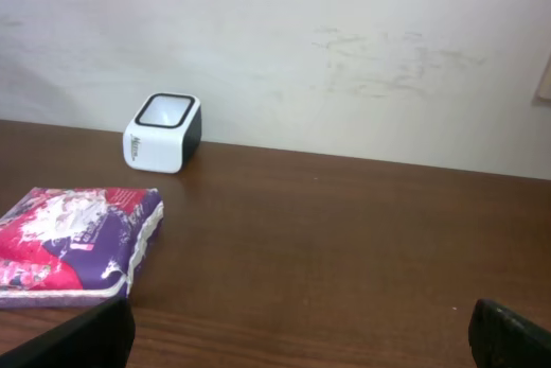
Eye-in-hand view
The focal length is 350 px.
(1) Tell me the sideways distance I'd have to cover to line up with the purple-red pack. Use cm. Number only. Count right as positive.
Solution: -19.6
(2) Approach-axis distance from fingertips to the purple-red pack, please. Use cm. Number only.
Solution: 15.3
